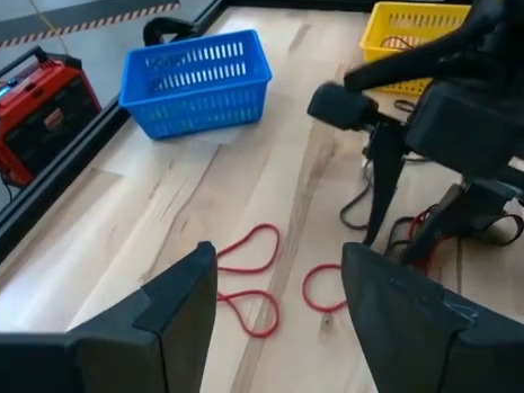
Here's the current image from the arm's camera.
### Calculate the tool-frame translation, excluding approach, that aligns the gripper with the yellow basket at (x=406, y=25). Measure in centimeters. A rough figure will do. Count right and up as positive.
[18, 10]

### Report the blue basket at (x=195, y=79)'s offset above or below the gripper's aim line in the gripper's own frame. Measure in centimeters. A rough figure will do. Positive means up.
3

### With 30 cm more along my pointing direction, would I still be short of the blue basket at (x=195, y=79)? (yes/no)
yes

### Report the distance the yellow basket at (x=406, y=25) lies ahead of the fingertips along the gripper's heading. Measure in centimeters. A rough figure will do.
39

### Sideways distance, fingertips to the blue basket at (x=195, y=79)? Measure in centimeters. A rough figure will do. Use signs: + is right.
-8

